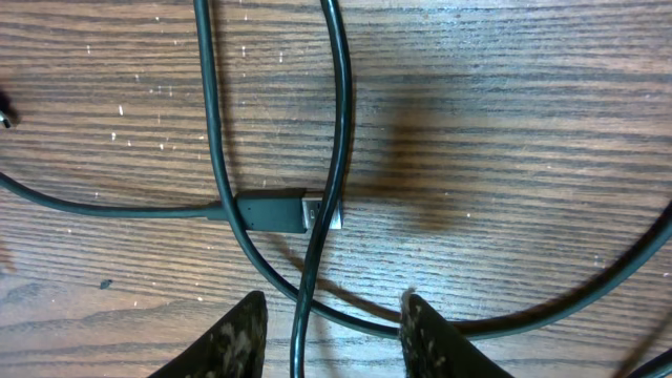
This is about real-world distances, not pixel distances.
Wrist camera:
Prompt: The spot at pixel (348,192) and the spot at pixel (141,133): distance? Use a full sentence.
Response: The real-world distance between the spot at pixel (348,192) and the spot at pixel (141,133) is approximately 0.080m.

Prompt: Let me check the distance from the spot at pixel (458,265) to the spot at pixel (406,347). Use a full sentence.
Response: The spot at pixel (406,347) lies at a distance from the spot at pixel (458,265) of about 0.042m.

Prompt: what depth is the spot at pixel (458,265) at
Use a full sentence.
Response: The z-distance from the camera to the spot at pixel (458,265) is 0.117m.

